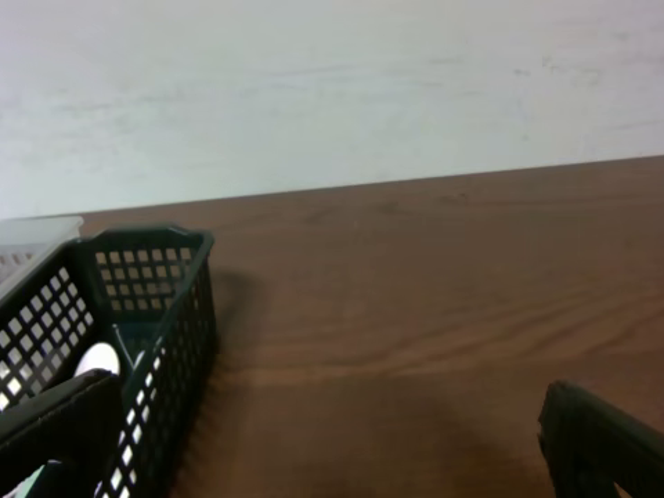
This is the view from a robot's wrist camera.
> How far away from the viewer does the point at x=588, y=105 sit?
59.4 cm
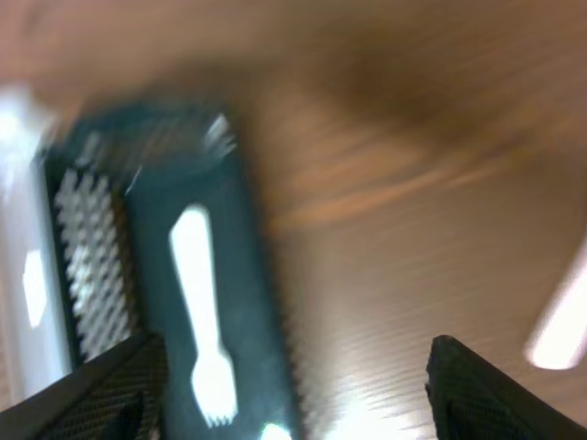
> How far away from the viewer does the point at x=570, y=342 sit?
27.5 cm
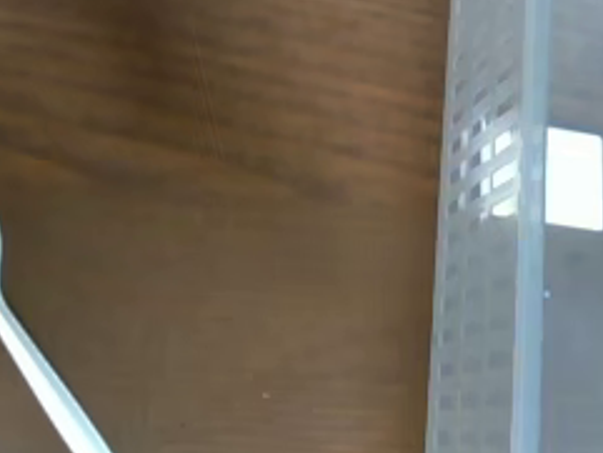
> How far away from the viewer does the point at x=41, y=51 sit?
32.7 cm
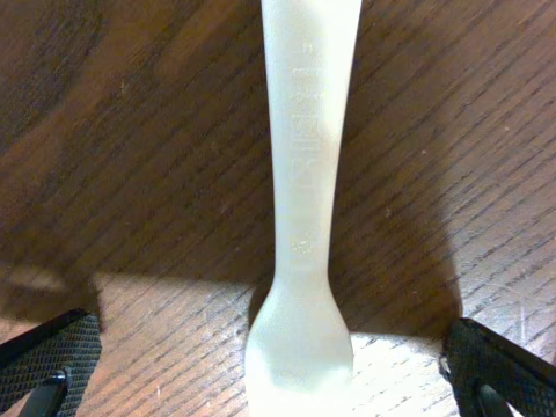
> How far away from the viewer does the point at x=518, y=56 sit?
7.9 cm
